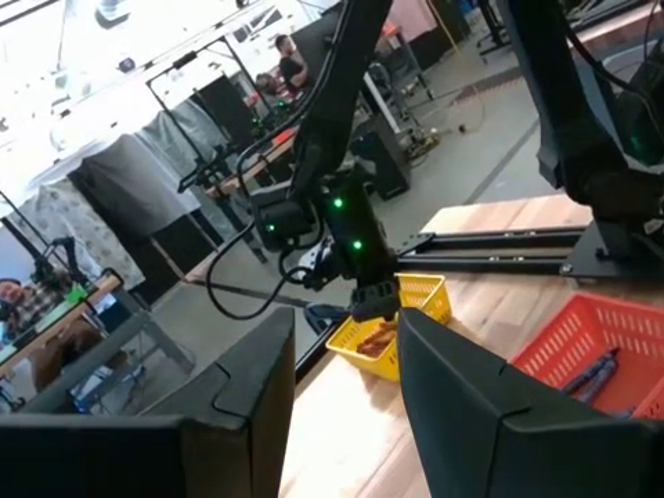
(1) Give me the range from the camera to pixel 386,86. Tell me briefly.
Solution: Judging by eye, pixel 386,86 is 4.68 metres from the camera.
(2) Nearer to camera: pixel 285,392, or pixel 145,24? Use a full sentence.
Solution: Of pixel 285,392 and pixel 145,24, the camera is closer to pixel 285,392.
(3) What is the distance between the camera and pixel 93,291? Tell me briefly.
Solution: The camera's distance to pixel 93,291 comes out to 2.88 metres.
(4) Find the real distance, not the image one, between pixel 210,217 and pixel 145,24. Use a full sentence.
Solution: The vector from pixel 210,217 to pixel 145,24 has a length of 1.97 metres.
